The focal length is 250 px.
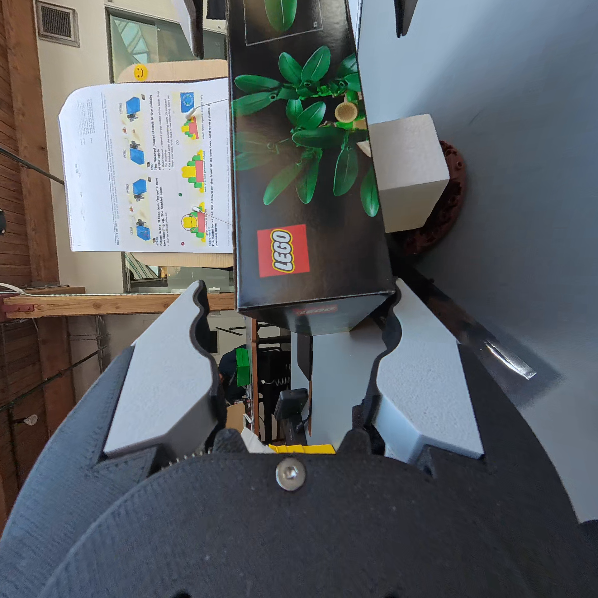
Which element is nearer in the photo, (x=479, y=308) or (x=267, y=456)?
(x=267, y=456)

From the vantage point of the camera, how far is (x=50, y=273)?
11.089ft

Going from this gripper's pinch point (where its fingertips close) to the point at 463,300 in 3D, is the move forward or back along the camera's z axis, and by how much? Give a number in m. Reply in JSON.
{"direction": "forward", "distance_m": 0.021}

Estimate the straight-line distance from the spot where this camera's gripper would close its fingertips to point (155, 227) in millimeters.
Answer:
424

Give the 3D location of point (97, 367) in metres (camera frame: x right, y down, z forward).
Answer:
(-3.287, 1.121, 4.095)

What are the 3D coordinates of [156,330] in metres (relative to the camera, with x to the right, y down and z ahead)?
(-0.053, 0.012, 0.093)

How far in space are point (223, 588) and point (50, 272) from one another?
4.73m

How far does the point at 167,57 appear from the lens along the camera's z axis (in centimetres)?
362.7

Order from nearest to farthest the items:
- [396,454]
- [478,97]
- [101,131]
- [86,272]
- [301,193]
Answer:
[396,454] < [301,193] < [478,97] < [101,131] < [86,272]

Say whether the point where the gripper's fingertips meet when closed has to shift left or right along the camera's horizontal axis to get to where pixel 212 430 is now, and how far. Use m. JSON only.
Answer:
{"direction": "left", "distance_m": 0.025}

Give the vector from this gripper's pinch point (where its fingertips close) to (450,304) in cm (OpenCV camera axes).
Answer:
(10.8, 1.8, 2.6)

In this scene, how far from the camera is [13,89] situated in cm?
305.6

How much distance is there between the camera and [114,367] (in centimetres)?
7.8

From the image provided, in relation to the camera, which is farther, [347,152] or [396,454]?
[347,152]

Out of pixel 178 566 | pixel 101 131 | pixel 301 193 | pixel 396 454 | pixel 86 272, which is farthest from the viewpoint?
pixel 86 272

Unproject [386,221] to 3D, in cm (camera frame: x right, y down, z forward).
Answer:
(6.0, -5.3, 17.3)

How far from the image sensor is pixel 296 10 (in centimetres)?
11.9

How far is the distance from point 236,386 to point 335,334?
2159 mm

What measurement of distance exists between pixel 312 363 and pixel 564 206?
45.3cm

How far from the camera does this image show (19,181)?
315.3cm

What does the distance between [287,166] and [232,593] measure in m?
0.12

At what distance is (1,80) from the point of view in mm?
2923

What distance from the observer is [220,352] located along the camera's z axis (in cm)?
467.9

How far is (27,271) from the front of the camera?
10.690 feet

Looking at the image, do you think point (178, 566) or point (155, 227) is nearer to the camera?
point (178, 566)

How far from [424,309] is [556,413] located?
0.318ft

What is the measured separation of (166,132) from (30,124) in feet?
14.94
